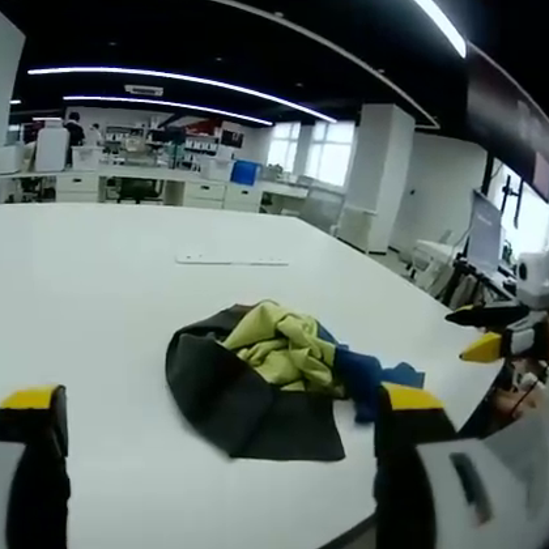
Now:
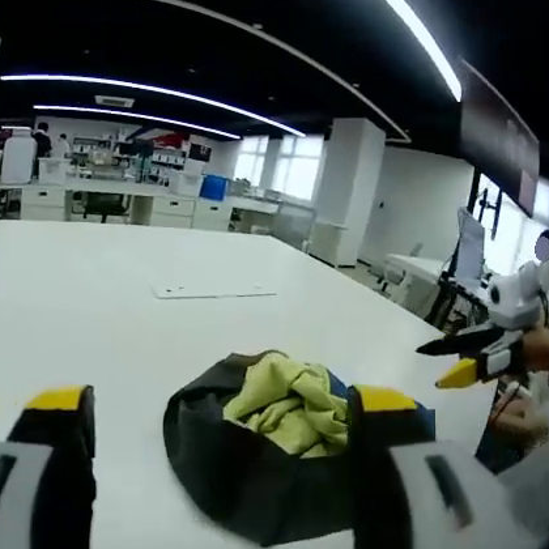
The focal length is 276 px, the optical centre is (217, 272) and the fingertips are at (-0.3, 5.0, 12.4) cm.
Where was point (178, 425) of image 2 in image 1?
[177, 348]
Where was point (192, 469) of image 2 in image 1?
[183, 382]
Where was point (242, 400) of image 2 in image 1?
[234, 336]
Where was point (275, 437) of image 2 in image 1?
[260, 369]
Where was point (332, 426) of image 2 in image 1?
[308, 362]
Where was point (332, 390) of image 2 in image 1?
[318, 336]
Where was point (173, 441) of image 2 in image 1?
[171, 360]
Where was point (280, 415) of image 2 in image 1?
[266, 351]
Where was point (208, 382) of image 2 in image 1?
[211, 323]
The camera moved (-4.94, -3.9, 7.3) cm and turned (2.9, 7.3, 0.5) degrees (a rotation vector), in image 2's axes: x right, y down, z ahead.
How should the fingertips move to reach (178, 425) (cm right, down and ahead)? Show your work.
In image 1: (177, 348)
Lens distortion: too large to triangulate
Depth by eye ≈ 23.7 cm
Right of the camera ≈ -3.8 cm
Down from the camera ≈ 14.9 cm
Offset = (right, down, depth) − fingertips = (-3.8, 14.9, 23.7) − (-0.3, 5.0, 12.4) = (-3.5, 9.9, 11.3) cm
If I closed now, would that point be between the fingertips? no
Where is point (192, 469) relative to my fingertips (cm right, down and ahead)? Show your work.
In image 1: (183, 382)
Lens distortion: too large to triangulate
Depth by eye ≈ 19.4 cm
Right of the camera ≈ -2.2 cm
Down from the camera ≈ 17.1 cm
Offset = (right, down, depth) − fingertips = (-2.2, 17.1, 19.4) − (-0.3, 5.0, 12.4) = (-1.9, 12.1, 7.0) cm
If I closed now, would that point be between the fingertips? no
